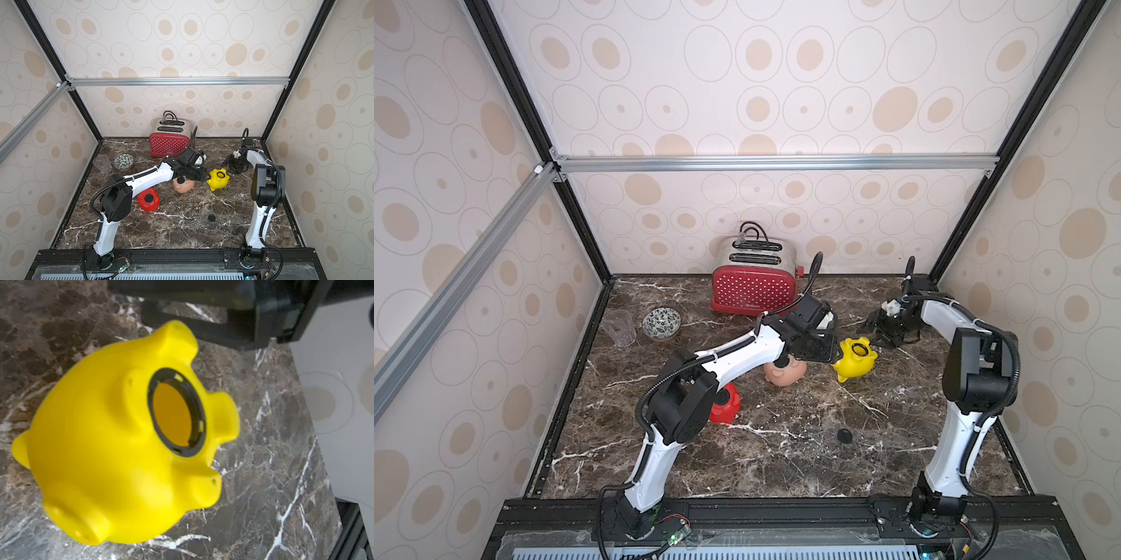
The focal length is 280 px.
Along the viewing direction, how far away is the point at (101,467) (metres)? 0.116 m
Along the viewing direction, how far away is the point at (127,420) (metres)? 0.115 m
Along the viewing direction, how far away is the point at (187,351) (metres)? 0.147 m
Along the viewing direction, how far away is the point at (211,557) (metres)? 0.296 m
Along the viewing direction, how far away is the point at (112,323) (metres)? 0.238 m
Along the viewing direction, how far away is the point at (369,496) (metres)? 0.560 m
